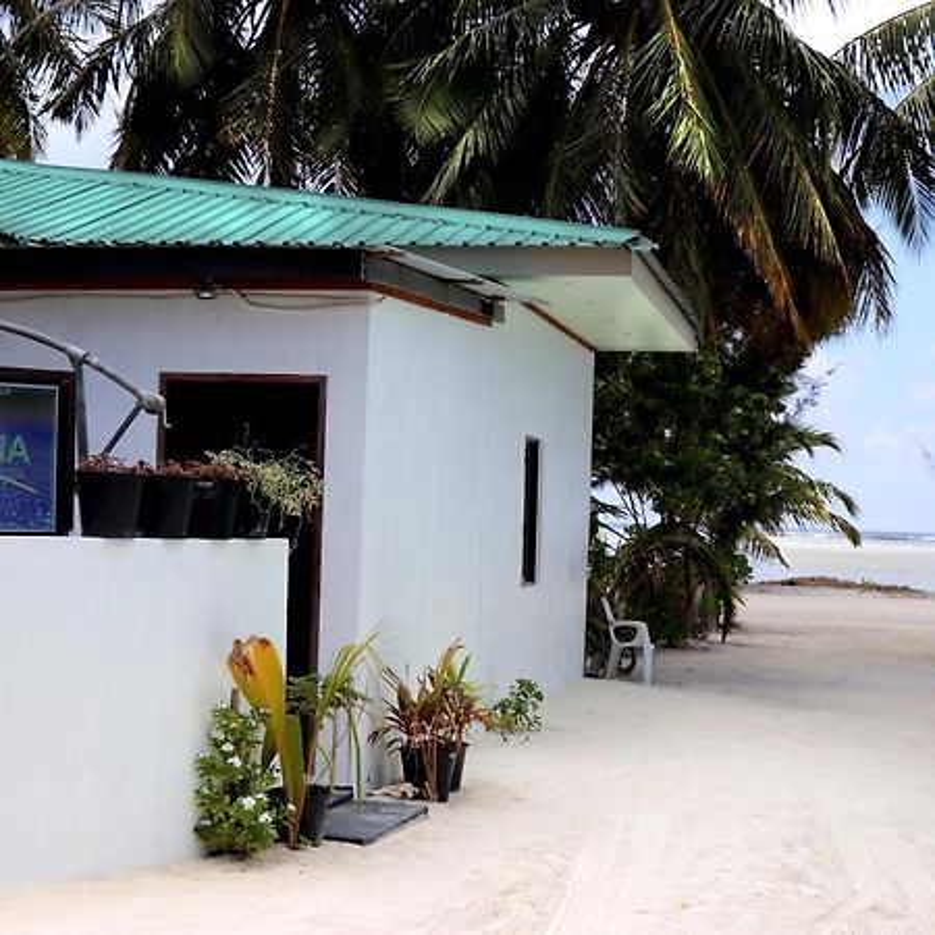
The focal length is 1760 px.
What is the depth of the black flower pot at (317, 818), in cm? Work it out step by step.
Endpoints: (319, 784), (309, 843)
Actual size ≈ 26.9 cm
Size in the image = √((319 − 309)² + (843 − 784)²) = 60 px
Depth = focal length × actual size / size in the image = 1760 × 26.9 / 60 = 789.1 cm
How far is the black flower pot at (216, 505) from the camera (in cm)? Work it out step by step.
Endpoints: (216, 479), (216, 539)
Actual size ≈ 26.3 cm
Size in the image = 539 − 479 = 60 px
Depth = focal length × actual size / size in the image = 1760 × 26.3 / 60 = 771.5 cm
